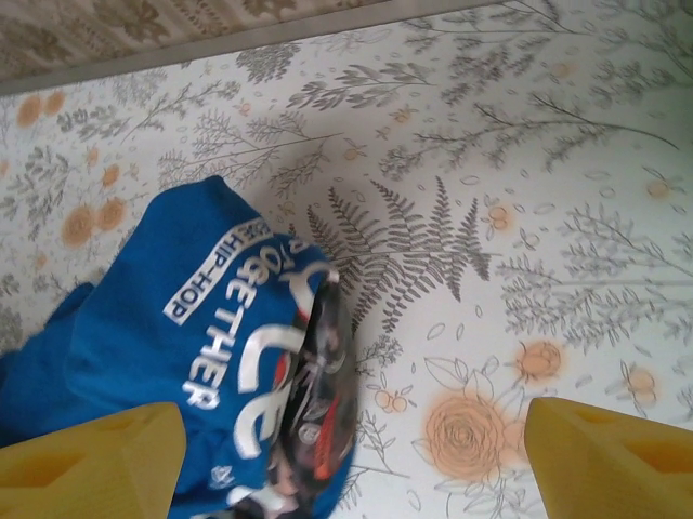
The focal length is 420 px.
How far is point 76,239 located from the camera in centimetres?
37.8

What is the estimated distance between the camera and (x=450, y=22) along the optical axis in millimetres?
283

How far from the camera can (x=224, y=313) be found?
0.579 ft

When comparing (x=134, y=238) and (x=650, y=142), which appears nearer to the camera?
(x=134, y=238)

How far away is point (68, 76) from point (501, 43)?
0.46 metres

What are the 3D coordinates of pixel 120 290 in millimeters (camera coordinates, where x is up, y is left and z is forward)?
(-13, 99, 181)

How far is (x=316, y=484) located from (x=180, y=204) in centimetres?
15.5

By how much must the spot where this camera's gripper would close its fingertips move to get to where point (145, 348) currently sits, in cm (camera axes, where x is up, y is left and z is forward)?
(-0.1, 8.4, 7.7)

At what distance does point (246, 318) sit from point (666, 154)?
22.7cm

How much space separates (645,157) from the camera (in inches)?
8.69

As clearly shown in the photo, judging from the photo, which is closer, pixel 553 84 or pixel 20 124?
pixel 553 84

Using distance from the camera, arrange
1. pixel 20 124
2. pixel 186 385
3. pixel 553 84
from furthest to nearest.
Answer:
pixel 20 124 → pixel 553 84 → pixel 186 385

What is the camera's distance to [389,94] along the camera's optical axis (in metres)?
0.29

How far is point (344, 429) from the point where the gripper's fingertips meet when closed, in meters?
0.14

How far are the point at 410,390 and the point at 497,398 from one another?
47 mm

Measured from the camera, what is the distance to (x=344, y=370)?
0.721 feet

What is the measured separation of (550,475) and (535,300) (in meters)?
0.15

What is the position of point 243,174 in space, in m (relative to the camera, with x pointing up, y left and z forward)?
(0.064, 0.081, 0.321)

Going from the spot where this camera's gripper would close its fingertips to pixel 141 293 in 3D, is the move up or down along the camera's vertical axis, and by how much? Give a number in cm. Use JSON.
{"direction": "up", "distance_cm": 2.1}

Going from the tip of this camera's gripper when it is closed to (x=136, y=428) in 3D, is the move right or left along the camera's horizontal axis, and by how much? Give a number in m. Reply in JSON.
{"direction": "left", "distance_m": 0.040}

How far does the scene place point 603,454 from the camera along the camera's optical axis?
67 mm

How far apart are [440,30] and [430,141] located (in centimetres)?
8.2

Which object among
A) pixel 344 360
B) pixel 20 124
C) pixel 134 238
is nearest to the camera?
pixel 134 238

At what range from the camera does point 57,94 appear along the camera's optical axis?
441 millimetres

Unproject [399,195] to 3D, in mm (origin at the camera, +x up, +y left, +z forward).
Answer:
(41, -31, 269)

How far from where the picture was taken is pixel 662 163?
217 millimetres

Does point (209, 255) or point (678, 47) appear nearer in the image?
point (209, 255)
